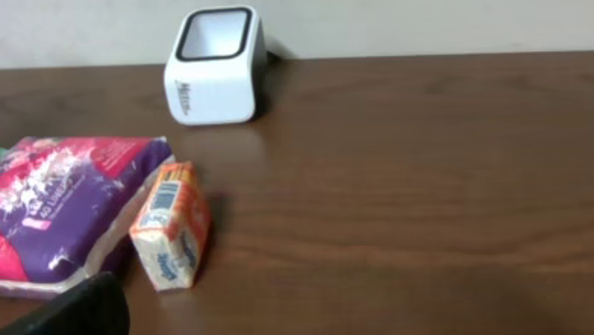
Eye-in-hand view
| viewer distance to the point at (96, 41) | 68.3 cm |
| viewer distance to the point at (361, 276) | 31.9 cm |
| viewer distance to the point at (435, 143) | 42.6 cm |
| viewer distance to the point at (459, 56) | 56.5 cm |
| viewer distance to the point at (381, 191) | 38.6 cm |
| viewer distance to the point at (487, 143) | 41.4 cm |
